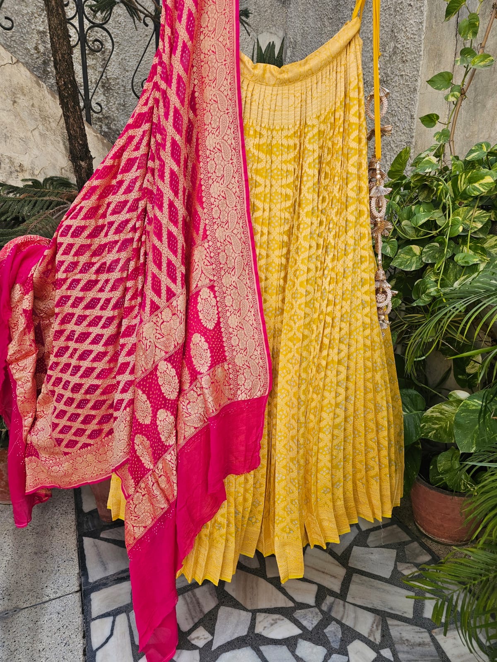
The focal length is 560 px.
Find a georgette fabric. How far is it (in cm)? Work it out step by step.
Position in the image: (310, 324)
Edges: (301, 574), (349, 22)
Size in pixels = √((349 - 301)² + (574 - 22)²) = 554 px
Physical size ≈ 106.3 cm
Depth = focal length · physical size / size in pixels = 560 · 106.3 / 554 = 107.5 cm
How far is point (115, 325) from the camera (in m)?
1.050
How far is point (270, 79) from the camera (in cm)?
102.1
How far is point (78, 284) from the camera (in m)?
1.042
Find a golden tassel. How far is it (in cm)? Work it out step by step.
Position in the image: (379, 214)
Edges: (379, 89), (384, 329)
Size in pixels = √((384 - 379)² + (329 - 89)²) = 240 px
Physical size ≈ 46.4 cm
Depth = focal length · physical size / size in pixels = 560 · 46.4 / 240 = 108.3 cm
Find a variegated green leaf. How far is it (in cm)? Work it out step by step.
Position in the image: (440, 422)
Edges: (430, 439), (454, 399)
Size in pixels = √((454 - 430)² + (439 - 399)²) = 47 px
Physical size ≈ 9.6 cm
Depth = focal length · physical size / size in pixels = 560 · 9.6 / 47 = 114.4 cm
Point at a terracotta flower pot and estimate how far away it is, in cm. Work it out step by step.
Position in the image: (440, 514)
Edges: (413, 485), (469, 541)
Size in pixels = √((469 - 413)² + (541 - 485)²) = 79 px
Physical size ≈ 17.7 cm
Depth = focal length · physical size / size in pixels = 560 · 17.7 / 79 = 125.5 cm
